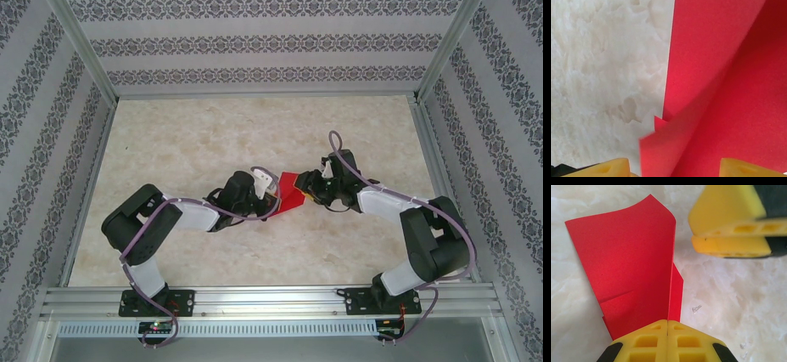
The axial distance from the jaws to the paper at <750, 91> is 4.6 cm.
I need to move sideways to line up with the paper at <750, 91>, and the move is 4.3 cm right.
